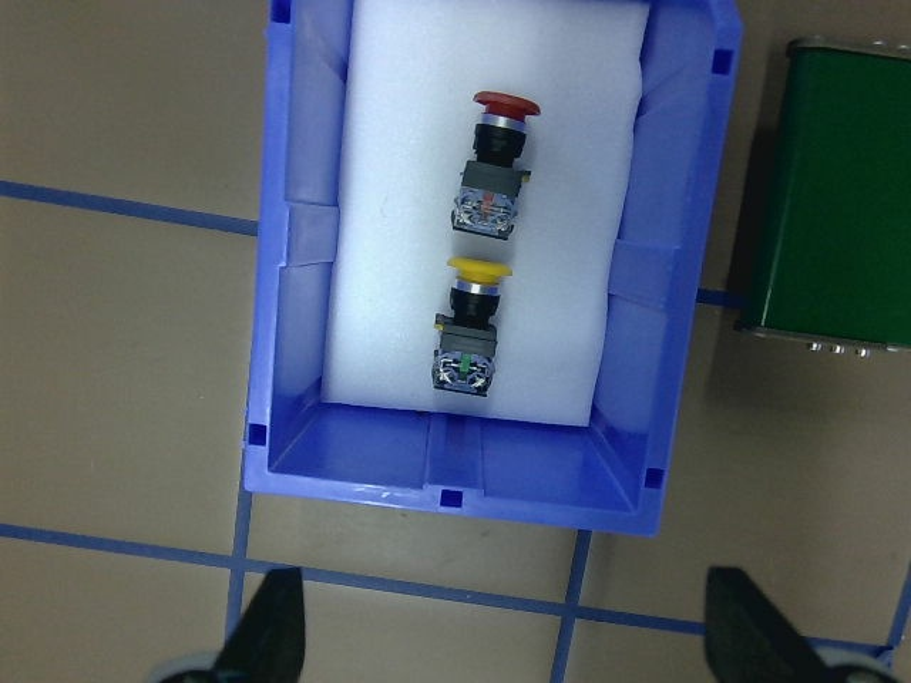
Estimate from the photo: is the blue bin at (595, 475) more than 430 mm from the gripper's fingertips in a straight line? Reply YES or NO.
NO
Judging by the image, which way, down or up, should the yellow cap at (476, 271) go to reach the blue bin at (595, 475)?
Down
